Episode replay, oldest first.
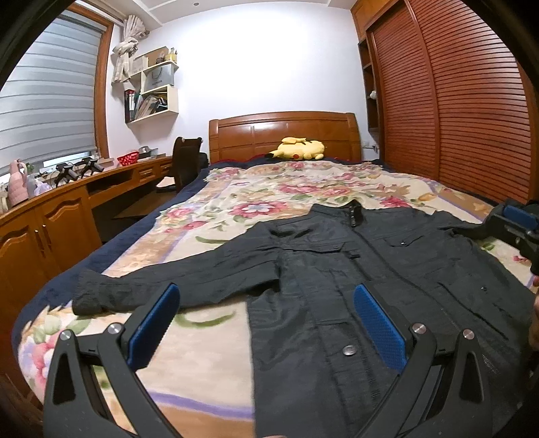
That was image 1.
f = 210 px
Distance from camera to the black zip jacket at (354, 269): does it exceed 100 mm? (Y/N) Y
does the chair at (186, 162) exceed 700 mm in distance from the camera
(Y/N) Y
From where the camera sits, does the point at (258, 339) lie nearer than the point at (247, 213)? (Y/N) Y
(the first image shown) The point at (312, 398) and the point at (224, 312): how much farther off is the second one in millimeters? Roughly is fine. 155
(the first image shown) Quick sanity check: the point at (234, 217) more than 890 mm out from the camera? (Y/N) N
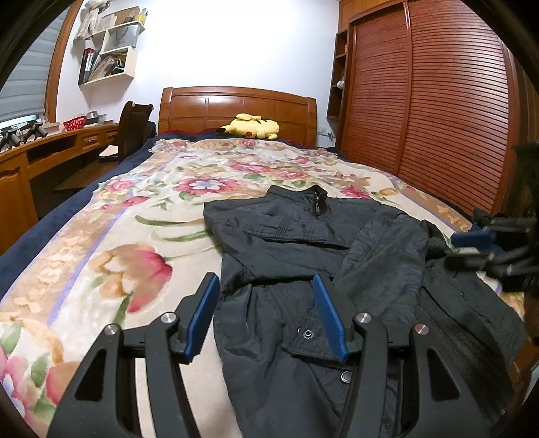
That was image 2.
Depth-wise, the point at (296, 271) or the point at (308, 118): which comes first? point at (296, 271)
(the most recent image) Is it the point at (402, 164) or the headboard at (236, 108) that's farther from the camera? headboard at (236, 108)
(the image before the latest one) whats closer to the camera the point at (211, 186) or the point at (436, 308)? point at (436, 308)
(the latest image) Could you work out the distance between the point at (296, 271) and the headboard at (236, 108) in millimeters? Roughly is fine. 1701
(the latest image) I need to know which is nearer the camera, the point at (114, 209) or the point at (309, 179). point at (114, 209)
